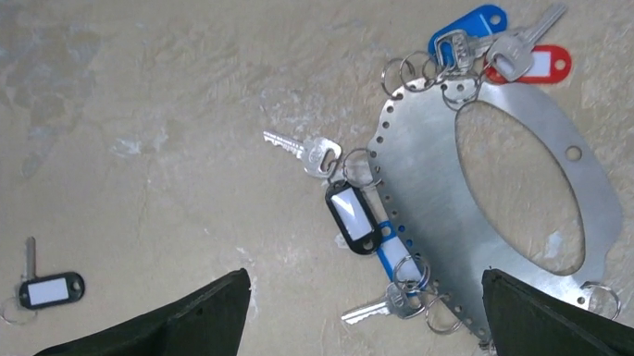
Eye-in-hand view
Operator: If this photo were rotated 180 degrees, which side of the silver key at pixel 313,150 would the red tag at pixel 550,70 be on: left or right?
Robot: Left
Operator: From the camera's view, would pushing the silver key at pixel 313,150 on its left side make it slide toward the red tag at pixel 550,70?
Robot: Yes
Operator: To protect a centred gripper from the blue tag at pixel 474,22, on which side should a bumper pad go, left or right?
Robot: Right
